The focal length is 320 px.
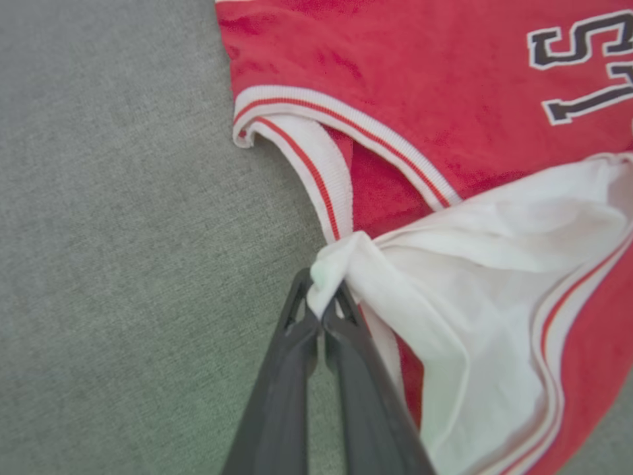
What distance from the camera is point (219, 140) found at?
0.492ft

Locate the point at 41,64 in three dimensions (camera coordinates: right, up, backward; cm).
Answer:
(-14.7, 9.2, -16.6)

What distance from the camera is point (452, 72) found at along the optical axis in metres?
0.148

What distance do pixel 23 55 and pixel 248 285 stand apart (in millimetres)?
181

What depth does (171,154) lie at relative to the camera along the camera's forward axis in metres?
0.149

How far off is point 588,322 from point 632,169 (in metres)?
0.065

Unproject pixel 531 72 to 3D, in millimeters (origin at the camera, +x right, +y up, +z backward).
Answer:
(104, 80, -151)

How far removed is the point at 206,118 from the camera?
15.3 centimetres

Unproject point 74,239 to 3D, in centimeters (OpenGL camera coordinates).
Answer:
(-10.6, -0.1, -14.1)

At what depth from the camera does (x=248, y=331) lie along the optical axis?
0.430 ft

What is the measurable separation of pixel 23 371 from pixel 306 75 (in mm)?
170

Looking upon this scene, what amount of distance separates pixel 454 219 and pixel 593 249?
0.186 ft

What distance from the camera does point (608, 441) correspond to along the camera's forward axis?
0.130 meters

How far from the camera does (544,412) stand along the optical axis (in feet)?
0.367

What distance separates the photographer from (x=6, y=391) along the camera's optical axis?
12.8 cm

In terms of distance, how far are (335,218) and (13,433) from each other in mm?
153

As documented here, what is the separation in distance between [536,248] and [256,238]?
0.112 m

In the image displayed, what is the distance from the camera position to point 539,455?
0.111m
